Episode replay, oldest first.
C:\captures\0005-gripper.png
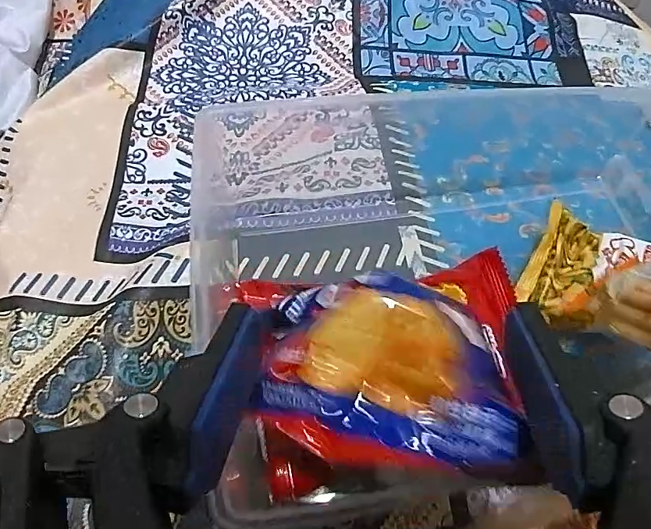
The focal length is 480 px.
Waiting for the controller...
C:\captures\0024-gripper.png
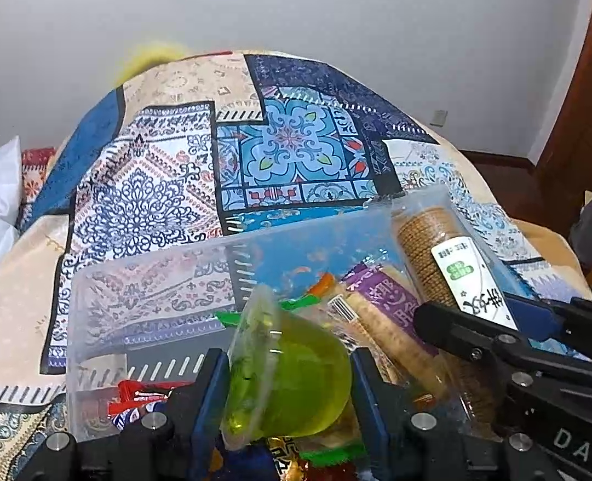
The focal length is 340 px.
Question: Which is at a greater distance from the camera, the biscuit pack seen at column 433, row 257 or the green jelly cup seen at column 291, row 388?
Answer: biscuit pack

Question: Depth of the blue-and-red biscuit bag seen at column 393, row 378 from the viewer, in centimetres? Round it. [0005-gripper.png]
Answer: 11

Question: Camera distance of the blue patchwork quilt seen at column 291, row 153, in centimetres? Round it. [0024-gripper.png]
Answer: 41

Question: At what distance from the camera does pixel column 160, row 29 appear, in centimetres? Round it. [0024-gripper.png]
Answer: 97

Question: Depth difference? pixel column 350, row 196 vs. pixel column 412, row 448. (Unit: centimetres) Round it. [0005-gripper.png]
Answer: 16

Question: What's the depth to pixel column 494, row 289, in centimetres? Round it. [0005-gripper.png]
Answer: 20

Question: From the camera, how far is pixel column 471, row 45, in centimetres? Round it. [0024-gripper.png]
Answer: 122

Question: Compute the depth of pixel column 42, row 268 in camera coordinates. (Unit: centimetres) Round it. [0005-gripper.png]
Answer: 23

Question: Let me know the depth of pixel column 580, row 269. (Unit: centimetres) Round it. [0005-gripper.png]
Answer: 21

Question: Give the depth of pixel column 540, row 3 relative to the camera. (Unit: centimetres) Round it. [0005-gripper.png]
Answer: 39

